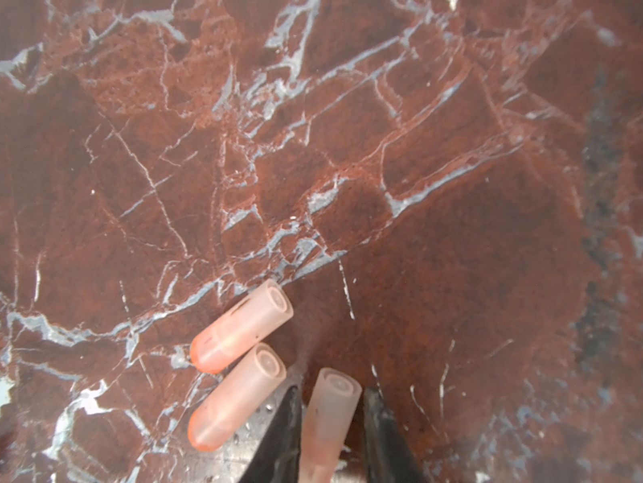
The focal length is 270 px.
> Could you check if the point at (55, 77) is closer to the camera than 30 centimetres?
yes
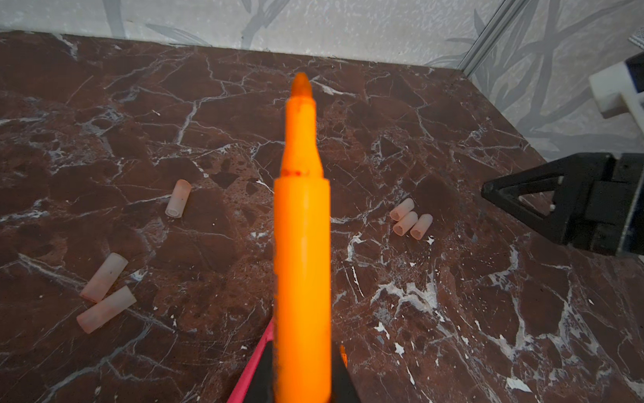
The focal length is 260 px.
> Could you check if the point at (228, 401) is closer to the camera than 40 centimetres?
yes
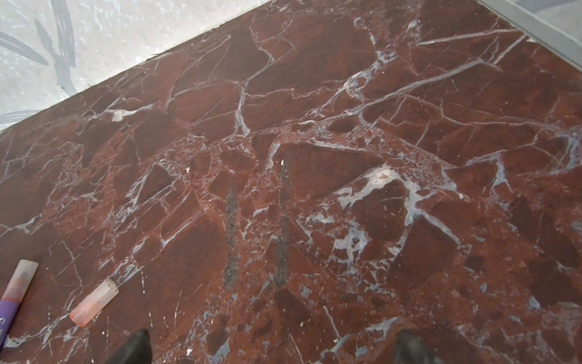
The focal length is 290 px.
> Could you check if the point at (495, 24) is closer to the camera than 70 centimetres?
yes
